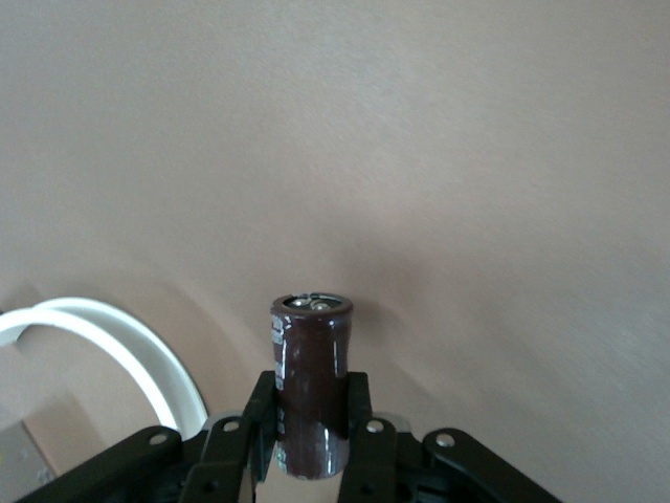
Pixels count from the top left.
[request] Using depth, how far is the spot at pixel (x=439, y=320) from the spot at pixel (x=151, y=324), in cm?
[reply] I get 15.2 cm.
[request] What's the camera's distance to the spot at pixel (x=453, y=477), in cm?
[reply] Its depth is about 9.9 cm.
[request] please estimate depth for the spot at pixel (x=439, y=320)
(Unit: cm)
[reply] About 17.6 cm.
[request] Report the depth value at the spot at pixel (x=151, y=324). (Unit: cm)
[reply] About 21.9 cm.
[request] i need the depth for the spot at pixel (x=609, y=171)
(Unit: cm)
[reply] I'd estimate 15.1 cm.
[request] What is the Euclidean distance between the spot at pixel (x=609, y=171) and the spot at pixel (x=453, y=477), in cm?
[reply] About 12.4 cm, straight-line.
[request] Quick sanity check: the spot at pixel (x=606, y=84) more than 7.1 cm out from the camera? Reply YES or NO.
[reply] YES
